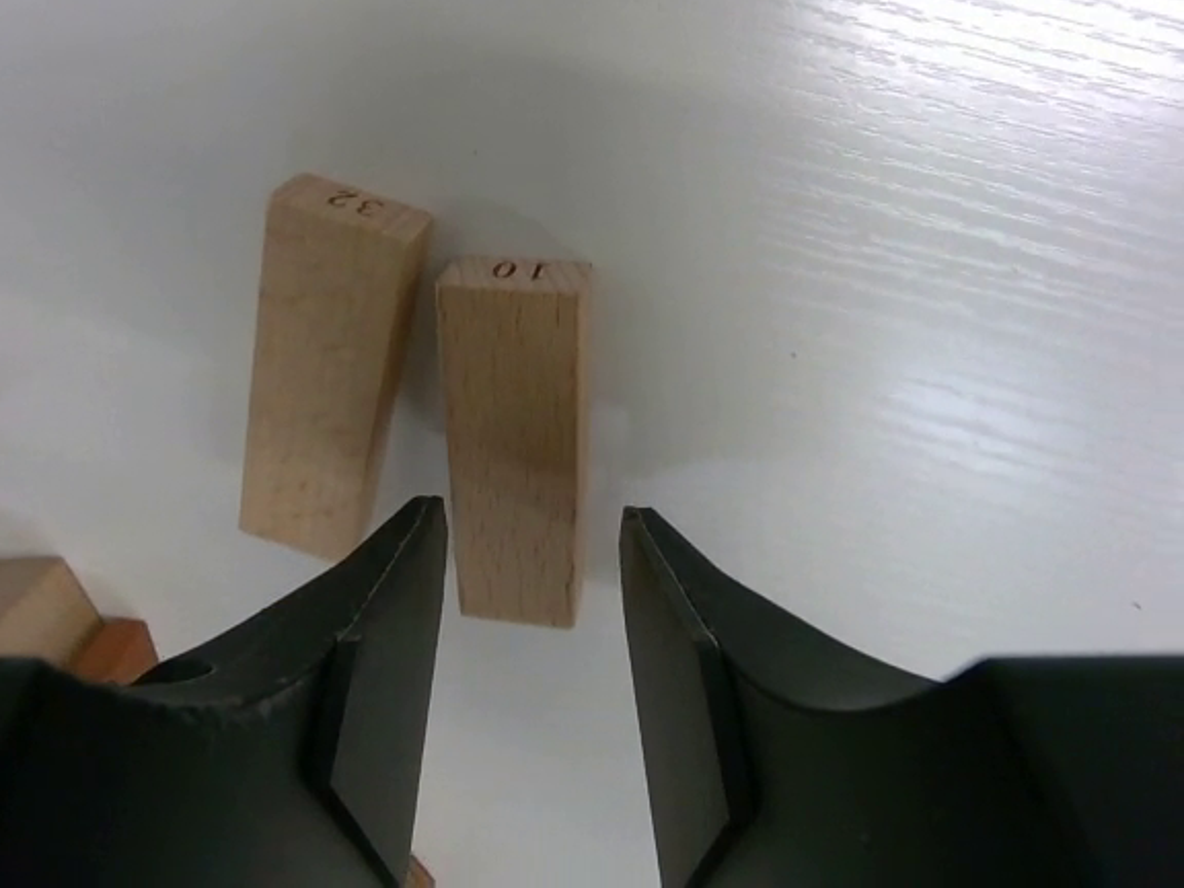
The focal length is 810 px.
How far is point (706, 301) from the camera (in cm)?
14.1
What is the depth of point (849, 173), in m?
0.126
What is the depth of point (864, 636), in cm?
17.1
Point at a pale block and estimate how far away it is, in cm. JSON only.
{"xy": [514, 317], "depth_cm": 13.4}
